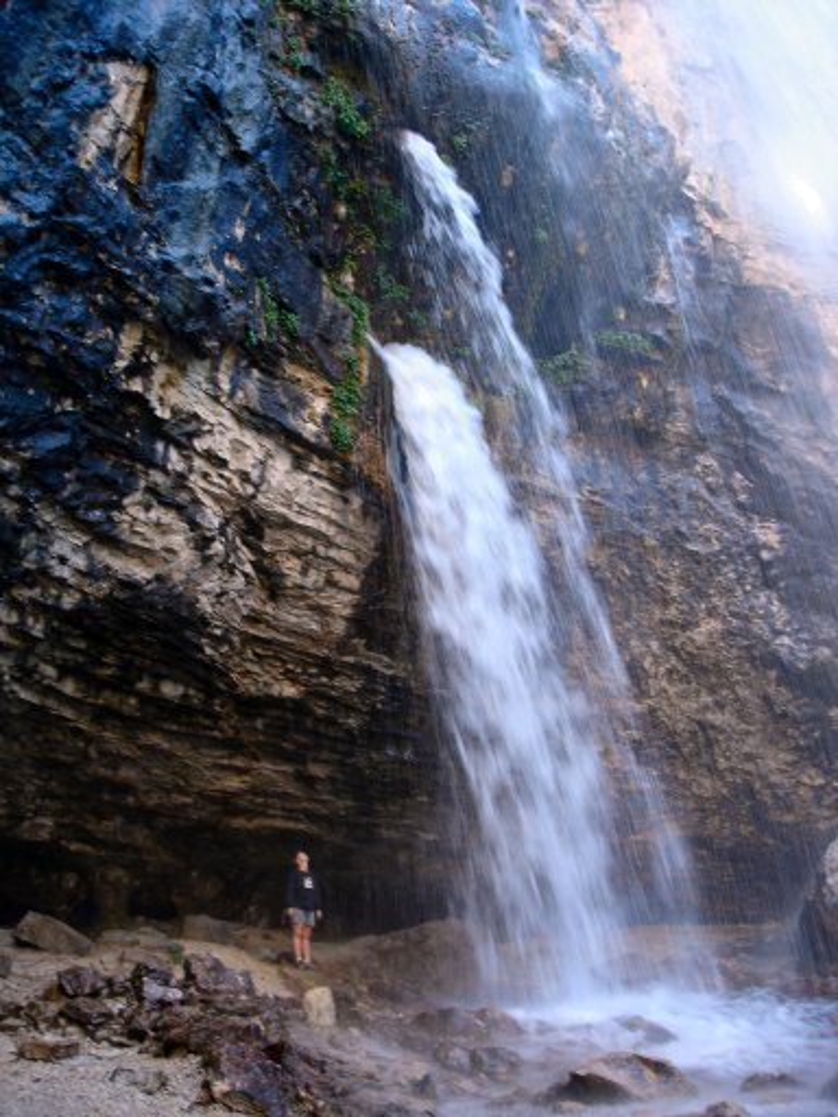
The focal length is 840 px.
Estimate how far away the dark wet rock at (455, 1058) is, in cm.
770.5
